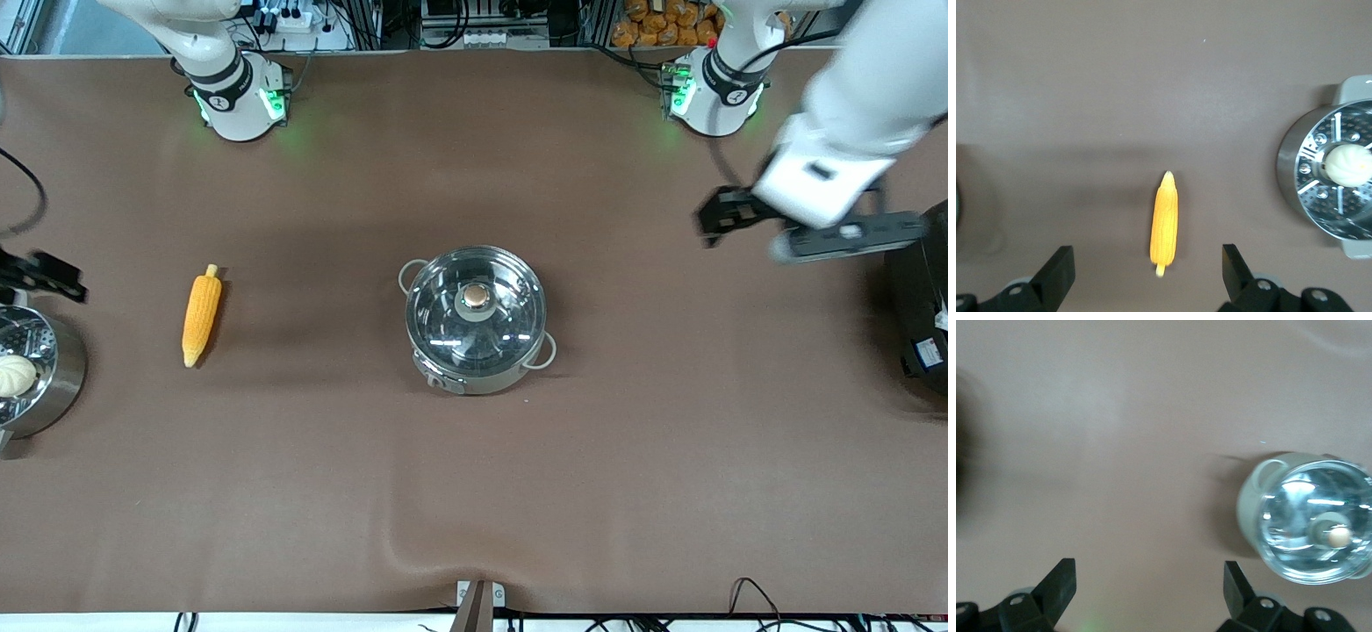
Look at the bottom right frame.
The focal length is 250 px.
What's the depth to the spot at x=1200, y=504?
59.8 cm

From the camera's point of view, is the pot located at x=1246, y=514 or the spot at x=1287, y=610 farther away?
the pot located at x=1246, y=514

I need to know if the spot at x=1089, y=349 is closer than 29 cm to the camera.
no

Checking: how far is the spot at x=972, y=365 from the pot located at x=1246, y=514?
67.8 cm

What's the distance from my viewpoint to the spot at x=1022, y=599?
10.5 cm

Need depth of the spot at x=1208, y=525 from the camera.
60.7 cm

